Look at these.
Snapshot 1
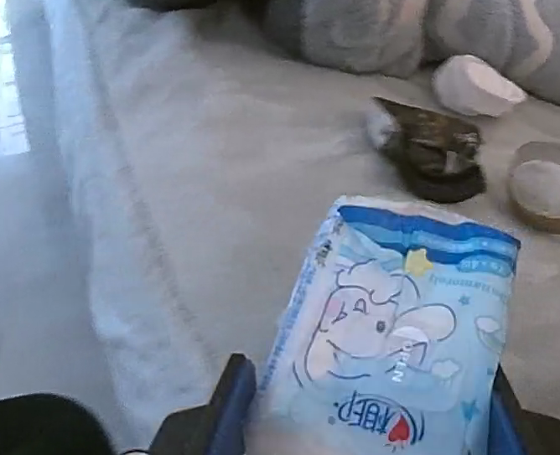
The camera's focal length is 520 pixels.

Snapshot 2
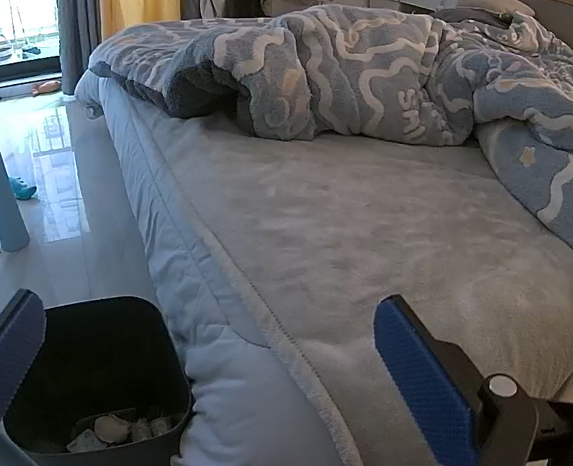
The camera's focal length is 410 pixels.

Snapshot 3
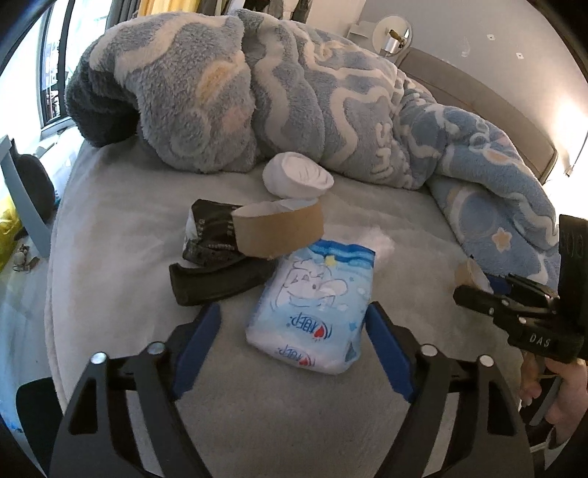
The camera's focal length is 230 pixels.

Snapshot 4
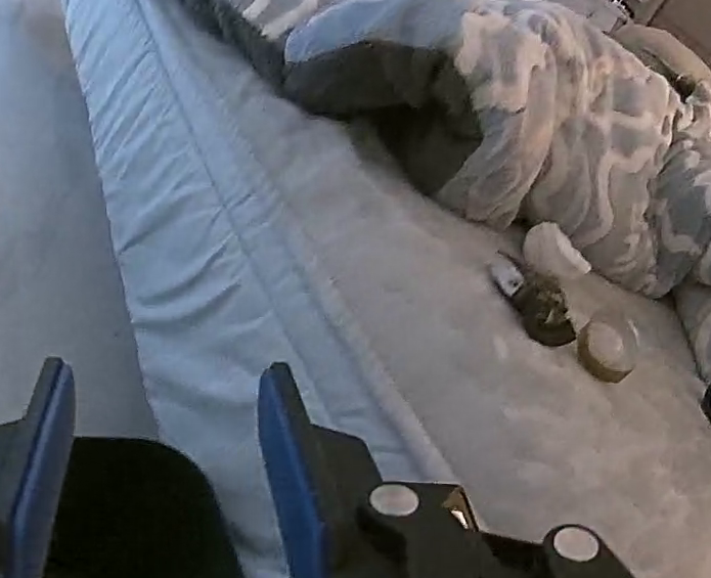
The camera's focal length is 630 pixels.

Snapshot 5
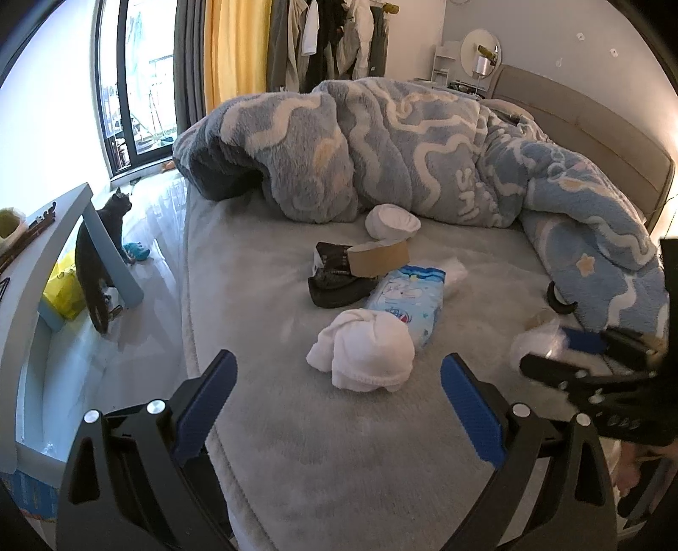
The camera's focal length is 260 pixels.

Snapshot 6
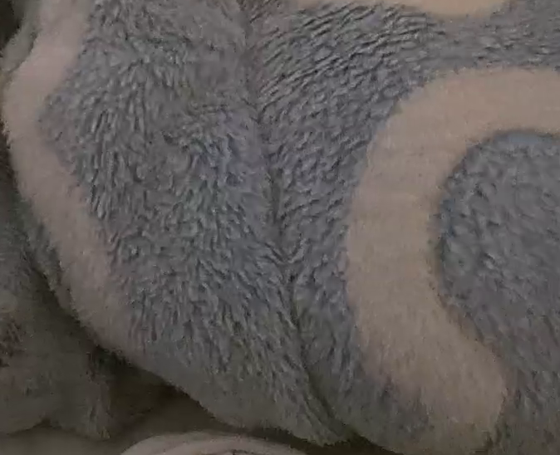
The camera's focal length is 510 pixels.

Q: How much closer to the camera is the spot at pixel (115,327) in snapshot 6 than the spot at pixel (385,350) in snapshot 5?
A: 3.8 cm
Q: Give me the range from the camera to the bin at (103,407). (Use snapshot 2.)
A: 63.4 cm
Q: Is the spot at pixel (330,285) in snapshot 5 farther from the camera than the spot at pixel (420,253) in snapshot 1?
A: Yep
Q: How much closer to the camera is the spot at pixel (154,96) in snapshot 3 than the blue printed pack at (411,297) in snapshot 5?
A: 9.3 cm
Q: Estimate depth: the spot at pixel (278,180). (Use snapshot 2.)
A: 49.1 cm
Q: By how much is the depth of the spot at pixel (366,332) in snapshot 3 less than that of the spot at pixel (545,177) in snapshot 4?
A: 41.9 cm
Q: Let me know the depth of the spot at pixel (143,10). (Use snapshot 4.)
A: 67.1 cm
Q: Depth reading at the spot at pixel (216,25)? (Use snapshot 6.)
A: 11.2 cm
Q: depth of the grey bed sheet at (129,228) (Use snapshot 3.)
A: 13.0 cm
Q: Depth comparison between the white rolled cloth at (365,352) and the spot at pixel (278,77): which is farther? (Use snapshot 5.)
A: The spot at pixel (278,77)
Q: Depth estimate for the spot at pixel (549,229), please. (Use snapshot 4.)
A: 54.5 cm
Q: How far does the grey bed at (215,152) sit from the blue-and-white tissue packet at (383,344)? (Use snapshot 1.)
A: 17.6 cm
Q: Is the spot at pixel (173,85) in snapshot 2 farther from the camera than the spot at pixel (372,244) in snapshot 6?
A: Yep
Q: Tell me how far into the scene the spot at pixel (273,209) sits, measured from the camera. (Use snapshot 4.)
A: 45.4 cm
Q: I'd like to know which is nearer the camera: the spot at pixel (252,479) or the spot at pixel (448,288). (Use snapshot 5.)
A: The spot at pixel (252,479)
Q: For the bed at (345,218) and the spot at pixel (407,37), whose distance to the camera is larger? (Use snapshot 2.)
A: The spot at pixel (407,37)
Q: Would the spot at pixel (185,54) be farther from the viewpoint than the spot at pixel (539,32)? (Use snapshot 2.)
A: Nope
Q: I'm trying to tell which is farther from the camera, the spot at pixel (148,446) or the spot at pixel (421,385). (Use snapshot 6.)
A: The spot at pixel (148,446)
